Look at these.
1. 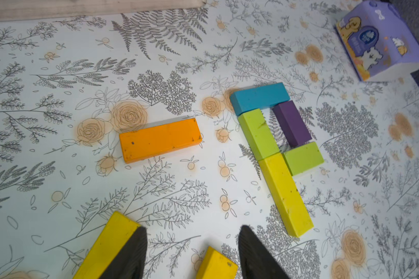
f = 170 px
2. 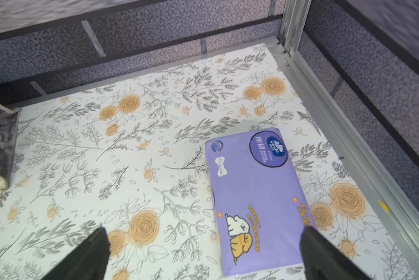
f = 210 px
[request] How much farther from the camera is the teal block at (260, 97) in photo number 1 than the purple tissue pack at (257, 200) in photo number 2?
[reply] 33 mm.
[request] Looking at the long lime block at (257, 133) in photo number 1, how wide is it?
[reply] About 33 mm.
